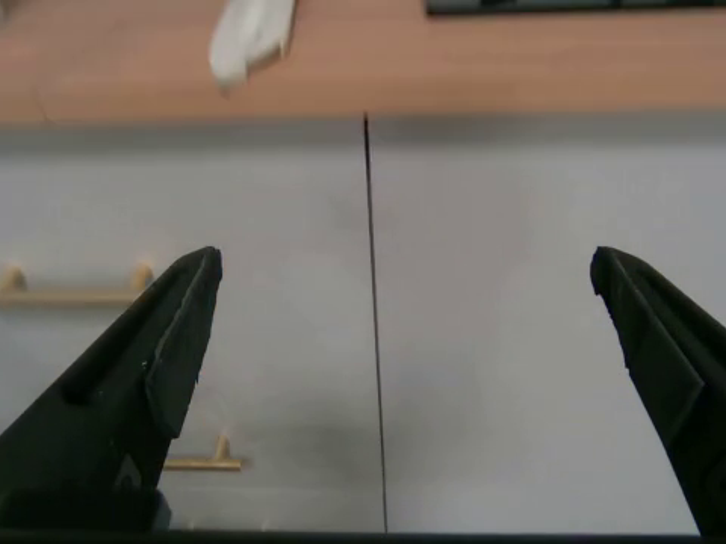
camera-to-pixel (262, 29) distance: 9.4 inches
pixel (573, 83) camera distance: 8.9 inches
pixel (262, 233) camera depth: 12.3 inches
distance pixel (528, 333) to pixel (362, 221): 6.8 inches
